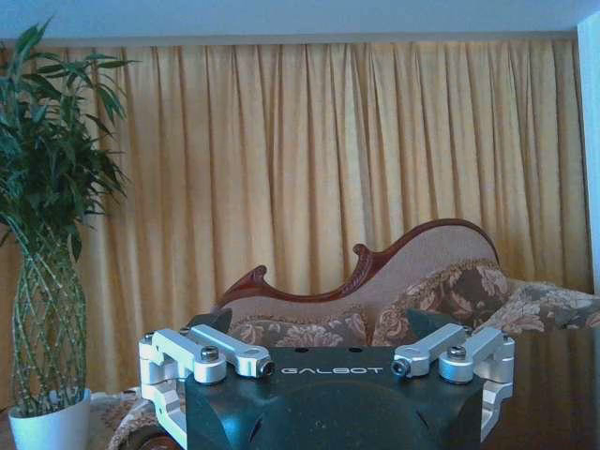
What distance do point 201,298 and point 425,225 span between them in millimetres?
1524

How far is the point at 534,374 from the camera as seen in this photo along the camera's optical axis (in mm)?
667

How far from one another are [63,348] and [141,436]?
1.075m

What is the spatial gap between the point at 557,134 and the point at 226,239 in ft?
8.438

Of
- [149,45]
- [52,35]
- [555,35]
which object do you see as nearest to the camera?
[52,35]

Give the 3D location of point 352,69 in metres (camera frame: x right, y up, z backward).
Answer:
(0.354, 1.120, -2.582)

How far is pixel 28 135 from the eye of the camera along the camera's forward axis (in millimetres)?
1627

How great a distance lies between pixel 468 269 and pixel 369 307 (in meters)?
0.529

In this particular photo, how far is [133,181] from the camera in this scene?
8.003ft

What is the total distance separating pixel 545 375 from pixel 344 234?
193.9cm

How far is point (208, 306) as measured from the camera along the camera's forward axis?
2508mm

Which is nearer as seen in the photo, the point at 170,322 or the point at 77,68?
the point at 77,68

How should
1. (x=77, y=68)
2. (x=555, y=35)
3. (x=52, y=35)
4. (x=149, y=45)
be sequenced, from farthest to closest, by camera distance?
(x=555, y=35) → (x=149, y=45) → (x=52, y=35) → (x=77, y=68)

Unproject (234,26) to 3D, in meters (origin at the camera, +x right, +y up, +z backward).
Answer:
(-0.396, 1.208, -2.187)

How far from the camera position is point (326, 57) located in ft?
8.459

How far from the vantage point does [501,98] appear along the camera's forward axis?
2742 mm

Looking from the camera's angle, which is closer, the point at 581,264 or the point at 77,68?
the point at 77,68

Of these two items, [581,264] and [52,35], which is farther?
[581,264]

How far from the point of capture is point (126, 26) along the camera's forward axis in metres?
2.112

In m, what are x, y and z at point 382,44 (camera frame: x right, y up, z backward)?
(0.584, 1.328, -2.638)

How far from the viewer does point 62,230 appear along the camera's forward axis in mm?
1781

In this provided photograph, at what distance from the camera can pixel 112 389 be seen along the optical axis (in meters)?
2.424

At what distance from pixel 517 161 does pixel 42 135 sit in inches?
116.81
